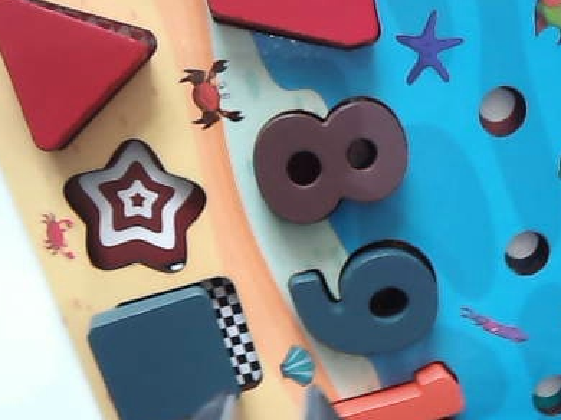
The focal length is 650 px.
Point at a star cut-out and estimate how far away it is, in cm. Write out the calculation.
Position in the image: (128, 232)
Opposite edges: (106, 165), (177, 270)
Span in the image = √((177 − 106)² + (270 − 165)²) = 127 px
True span ≈ 3.4 cm
Distance = focal length × true span ÷ span in the image = 650 × 3.4 ÷ 127 = 17.4 cm
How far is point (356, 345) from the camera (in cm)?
18.3
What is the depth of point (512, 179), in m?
0.181
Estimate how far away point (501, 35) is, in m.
0.170
